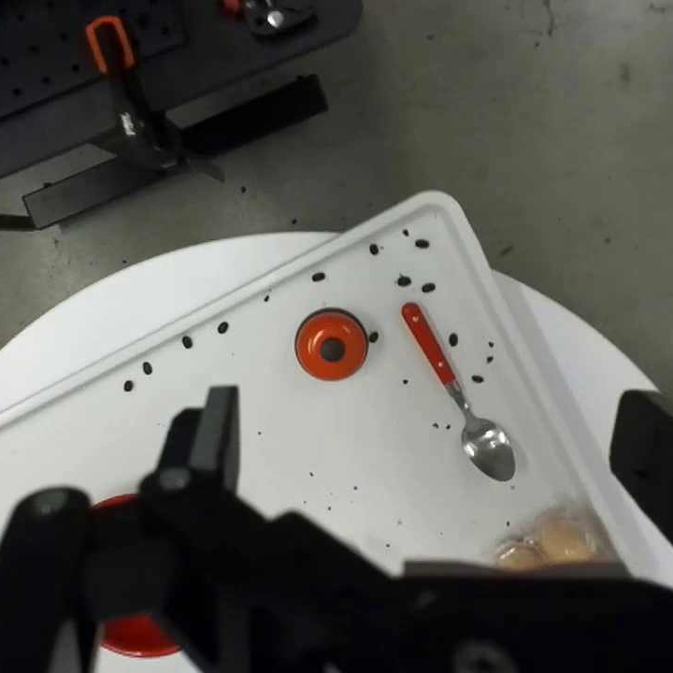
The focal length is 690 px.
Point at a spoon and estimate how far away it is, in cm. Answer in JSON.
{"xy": [487, 445], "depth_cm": 66.9}
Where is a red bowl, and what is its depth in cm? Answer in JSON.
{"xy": [134, 637], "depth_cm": 67.4}
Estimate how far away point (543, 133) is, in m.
1.419
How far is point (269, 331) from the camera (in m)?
0.675
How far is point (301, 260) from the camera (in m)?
0.649
